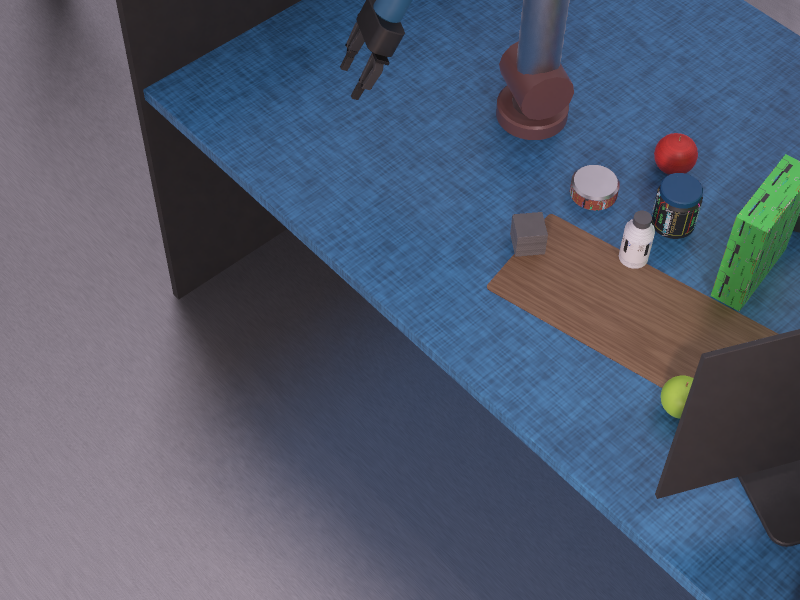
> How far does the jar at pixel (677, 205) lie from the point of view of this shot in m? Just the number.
2.28
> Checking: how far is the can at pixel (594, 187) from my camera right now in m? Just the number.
2.37
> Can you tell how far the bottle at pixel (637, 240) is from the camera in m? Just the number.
2.25
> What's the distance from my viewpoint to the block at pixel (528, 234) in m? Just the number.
2.28
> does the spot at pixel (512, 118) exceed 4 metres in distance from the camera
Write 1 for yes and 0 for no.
0
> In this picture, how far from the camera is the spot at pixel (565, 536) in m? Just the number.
2.72
